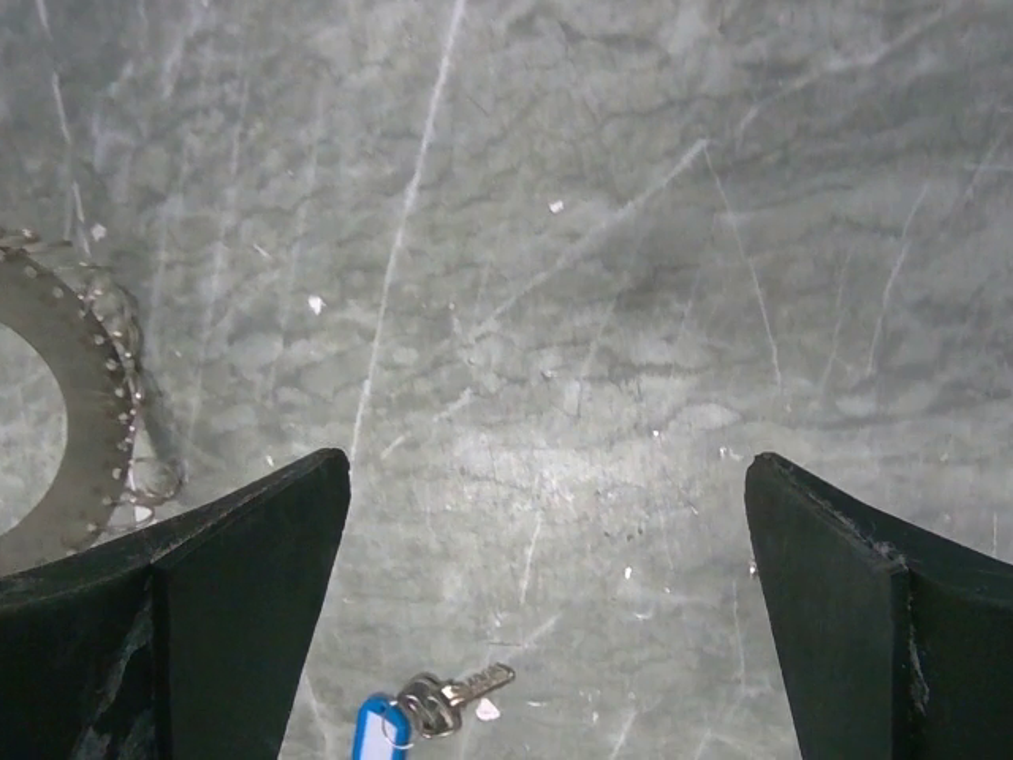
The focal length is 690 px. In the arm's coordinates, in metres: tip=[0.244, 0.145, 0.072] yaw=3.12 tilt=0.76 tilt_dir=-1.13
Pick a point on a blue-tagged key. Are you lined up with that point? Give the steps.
Blue-tagged key: at (380, 721)
Spot straight below the gripper: (638, 399)
Error right in the picture: about -0.102 m
Error up in the picture: about -0.139 m
Picture right, in the arm's axes = (cos(yaw), sin(yaw)) = (cos(3.12), sin(3.12)) = (-1.000, 0.022)
Picture up, in the arm's axes = (-sin(yaw), cos(yaw)) = (-0.022, -1.000)
Move = error right * picture right + error up * picture up = -0.102 * (-1.000, 0.022) + (-0.139) * (-0.022, -1.000) = (0.105, 0.137) m
Goal = tip + move = (0.244, 0.145) + (0.105, 0.137) = (0.349, 0.282) m
Length of the move = sqrt(0.105^2 + 0.137^2) = 0.173 m
Lined up (within 0.02 m)? 0.173 >= 0.02, so no
